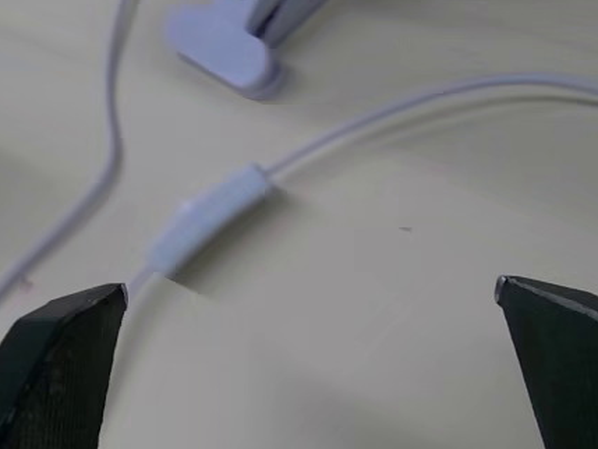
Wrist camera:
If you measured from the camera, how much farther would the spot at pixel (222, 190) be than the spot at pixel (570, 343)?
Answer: About 13.5 cm.
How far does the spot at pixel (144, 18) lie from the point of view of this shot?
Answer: It's roughly 31.2 cm from the lens.
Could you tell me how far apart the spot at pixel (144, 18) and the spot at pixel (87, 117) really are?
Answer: Somewhere around 7.2 cm.
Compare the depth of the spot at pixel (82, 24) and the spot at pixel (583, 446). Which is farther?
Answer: My answer is the spot at pixel (82, 24).
